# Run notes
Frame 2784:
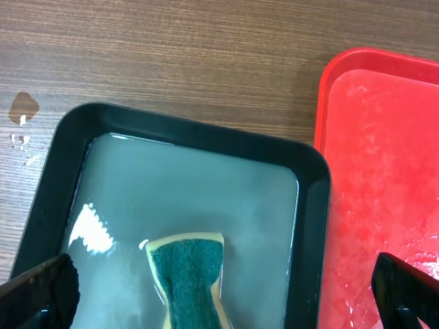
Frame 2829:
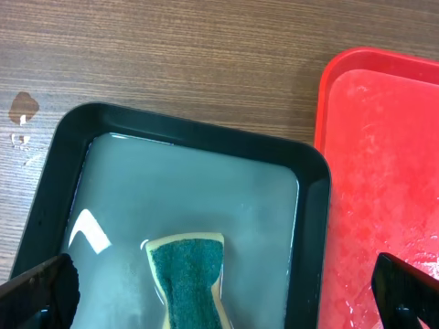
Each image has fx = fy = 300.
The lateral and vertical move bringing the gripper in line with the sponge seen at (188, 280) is 2 centimeters left and 8 centimeters down.
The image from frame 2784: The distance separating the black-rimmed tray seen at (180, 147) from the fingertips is 16 centimeters.
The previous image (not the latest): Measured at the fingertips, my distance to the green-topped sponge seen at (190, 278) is 11 centimeters.
